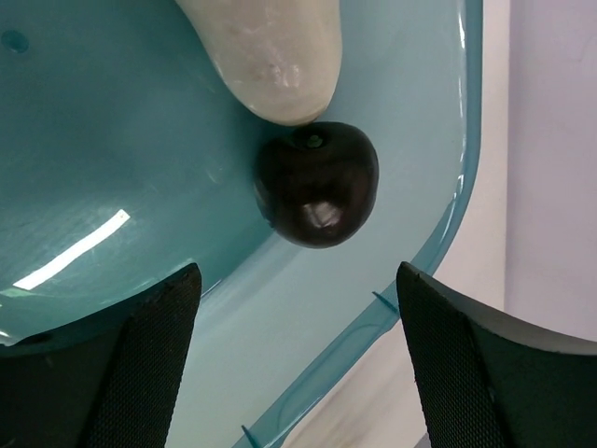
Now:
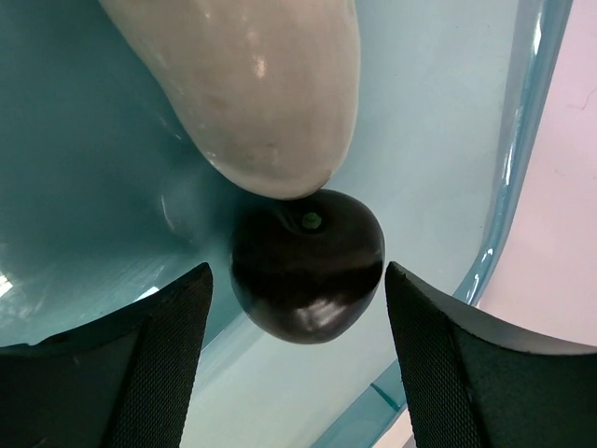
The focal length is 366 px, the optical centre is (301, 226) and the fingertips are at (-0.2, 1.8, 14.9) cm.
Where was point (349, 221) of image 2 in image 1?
[344, 138]
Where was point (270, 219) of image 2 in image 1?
[281, 144]
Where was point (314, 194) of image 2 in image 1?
[317, 122]
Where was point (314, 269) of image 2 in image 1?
[318, 172]
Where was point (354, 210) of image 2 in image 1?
[349, 130]
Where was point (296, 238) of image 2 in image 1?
[302, 151]
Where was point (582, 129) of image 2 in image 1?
[580, 80]
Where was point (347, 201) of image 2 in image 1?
[344, 126]
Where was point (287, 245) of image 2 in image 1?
[295, 155]
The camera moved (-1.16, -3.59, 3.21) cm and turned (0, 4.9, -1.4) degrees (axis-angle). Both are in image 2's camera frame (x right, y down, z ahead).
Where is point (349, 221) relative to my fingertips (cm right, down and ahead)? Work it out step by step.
In image 1: (344, 138)
Lens distortion: small
With the camera's turn undone = (344, 138) rotated by (0, -4.9, 1.4) degrees = (315, 139)
Disparity in y = 139 − 221 = -82 px
Pixels from centre = 139 − 226 = -87 px
Depth = (focal length × move down − pixels from centre × move ahead) / disparity = (366 × (-3.59) − (-87) × 3.21) / (-82) = (-1313.94 − (-279.27)) / (-82) = -1034.67 / (-82) = 12.6 cm
Right of the camera = (x − centre x) × depth / focal length = (349 − 301) × 12.6 / 366 = 1.7 cm
Down from the camera = (y − centre y) × depth / focal length = (221 − 226) × 12.6 / 366 = -0.2 cm
Offset = (right, down, depth) − fingertips = (1.7, -0.2, 12.6) − (-0.2, 1.8, 14.9) = (1.9, -2.0, -2.3) cm
If I closed now, would that point be between the fingertips? no
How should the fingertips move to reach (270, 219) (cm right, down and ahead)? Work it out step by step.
In image 1: (281, 144)
Lens distortion: small
With the camera's turn undone = (281, 144) rotated by (0, -4.9, 1.4) degrees = (251, 142)
Disparity in y = 142 − 219 = -77 px
Pixels from centre = 142 − 226 = -84 px
Depth = (focal length × move down − pixels from centre × move ahead) / disparity = (366 × (-3.59) − (-84) × 3.21) / (-77) = (-1313.94 − (-269.64)) / (-77) = -1044.3 / (-77) = 13.6 cm
Right of the camera = (x − centre x) × depth / focal length = (270 − 301) × 13.6 / 366 = -1.2 cm
Down from the camera = (y − centre y) × depth / focal length = (219 − 226) × 13.6 / 366 = -0.3 cm
Offset = (right, down, depth) − fingertips = (-1.2, -0.3, 13.6) − (-0.2, 1.8, 14.9) = (-1.0, -2.1, -1.3) cm
If I closed now, would that point be between the fingertips? no
